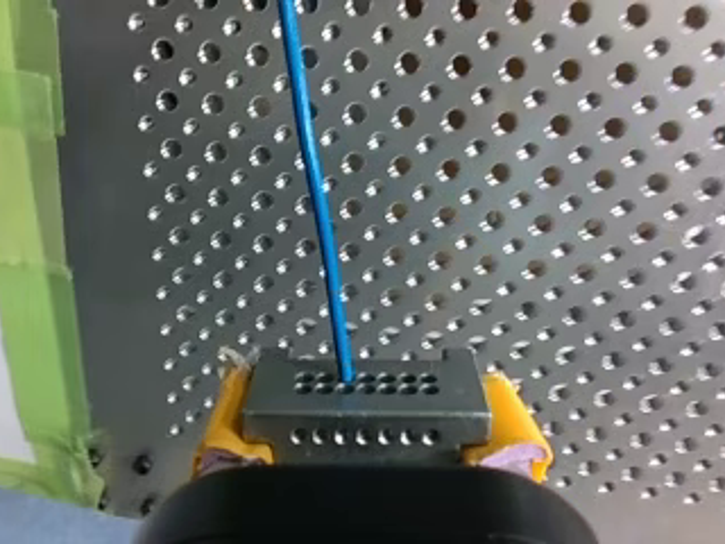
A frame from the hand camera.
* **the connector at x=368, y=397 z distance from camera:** 11.6 cm
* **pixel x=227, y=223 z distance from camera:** 29.8 cm
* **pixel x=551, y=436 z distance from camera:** 31.2 cm
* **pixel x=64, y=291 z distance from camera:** 32.7 cm
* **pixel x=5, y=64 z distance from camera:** 28.5 cm
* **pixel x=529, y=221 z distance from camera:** 27.5 cm
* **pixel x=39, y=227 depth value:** 31.4 cm
